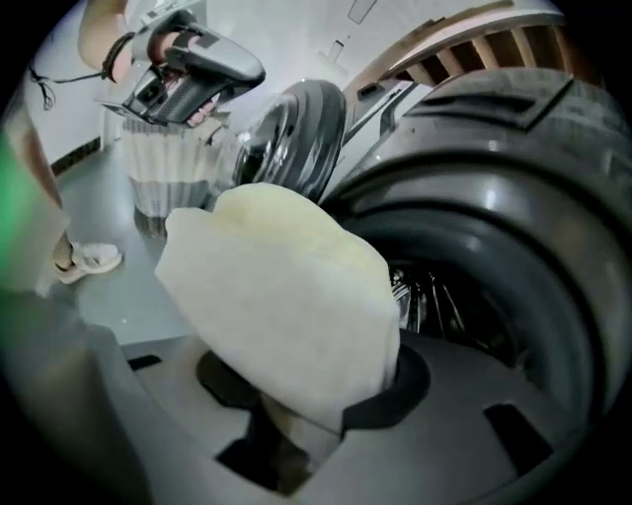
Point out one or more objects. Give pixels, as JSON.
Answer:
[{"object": "cloth", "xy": [286, 306]}, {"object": "drum", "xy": [464, 296]}]

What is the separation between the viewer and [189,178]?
1.160 feet
